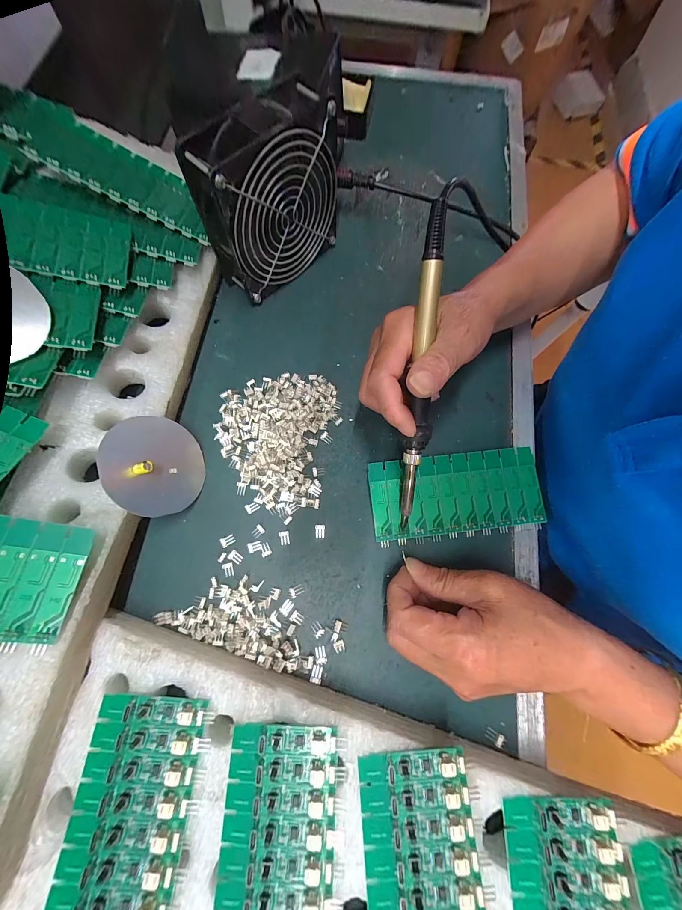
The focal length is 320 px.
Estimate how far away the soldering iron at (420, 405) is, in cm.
21.2
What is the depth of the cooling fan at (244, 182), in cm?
27.7
